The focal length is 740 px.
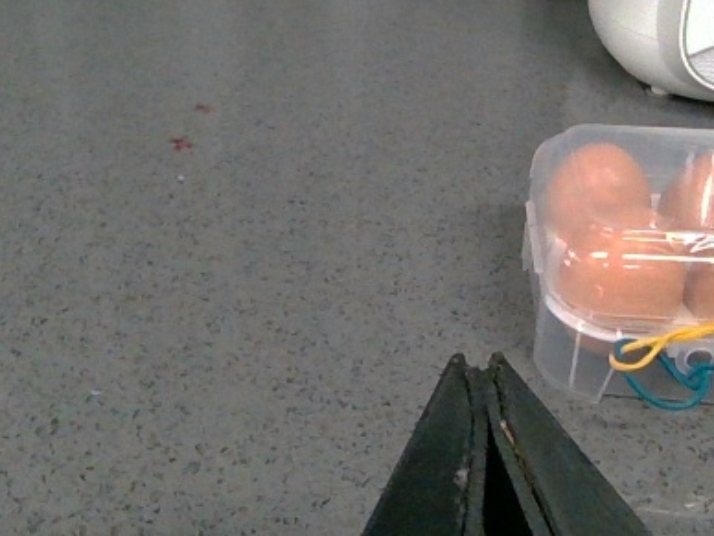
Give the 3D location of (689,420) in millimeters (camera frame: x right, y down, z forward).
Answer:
(112, 51, 244)

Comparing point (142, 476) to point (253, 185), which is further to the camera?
point (253, 185)

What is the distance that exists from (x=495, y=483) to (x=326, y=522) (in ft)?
0.465

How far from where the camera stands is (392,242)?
1.085 feet

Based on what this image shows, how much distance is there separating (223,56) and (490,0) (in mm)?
292

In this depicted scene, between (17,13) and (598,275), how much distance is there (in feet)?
1.821

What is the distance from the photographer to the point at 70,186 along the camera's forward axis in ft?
1.206

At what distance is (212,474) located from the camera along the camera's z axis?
22.5 centimetres

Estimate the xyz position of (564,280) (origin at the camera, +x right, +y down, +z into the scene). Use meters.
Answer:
(0.068, 0.004, 0.237)

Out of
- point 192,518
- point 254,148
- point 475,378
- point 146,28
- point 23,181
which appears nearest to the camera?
point 475,378

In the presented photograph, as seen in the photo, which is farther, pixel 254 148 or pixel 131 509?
pixel 254 148

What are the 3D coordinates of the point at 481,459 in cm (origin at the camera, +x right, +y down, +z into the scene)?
(1.3, 2.0, 7.9)

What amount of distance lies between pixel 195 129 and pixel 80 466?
0.242 meters

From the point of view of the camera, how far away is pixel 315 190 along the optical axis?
0.368 metres

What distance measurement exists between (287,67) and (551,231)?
317mm

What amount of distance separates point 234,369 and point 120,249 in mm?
96

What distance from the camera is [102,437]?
0.775 ft

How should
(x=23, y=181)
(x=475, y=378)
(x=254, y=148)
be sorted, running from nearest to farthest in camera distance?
(x=475, y=378) < (x=23, y=181) < (x=254, y=148)

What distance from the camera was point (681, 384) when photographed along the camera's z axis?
9.53 inches

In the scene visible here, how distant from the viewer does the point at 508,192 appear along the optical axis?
0.372 metres

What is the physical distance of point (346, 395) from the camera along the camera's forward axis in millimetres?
251

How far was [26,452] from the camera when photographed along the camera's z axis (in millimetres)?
231
